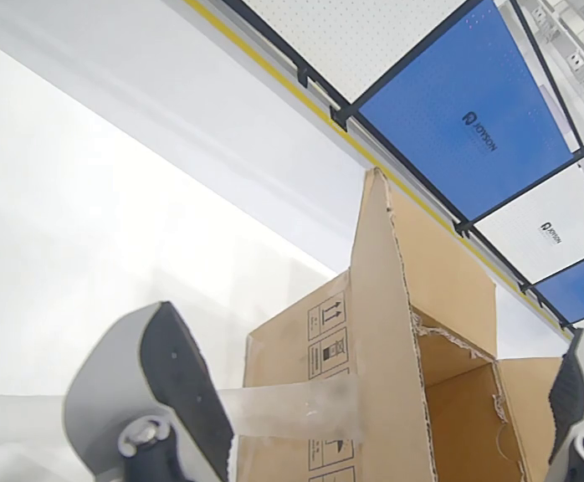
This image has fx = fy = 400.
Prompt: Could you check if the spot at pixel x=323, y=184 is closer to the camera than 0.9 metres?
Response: no

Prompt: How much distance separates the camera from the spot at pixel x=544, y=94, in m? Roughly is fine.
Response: 2.3 metres

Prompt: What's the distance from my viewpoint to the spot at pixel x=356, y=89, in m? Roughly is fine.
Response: 2.4 metres

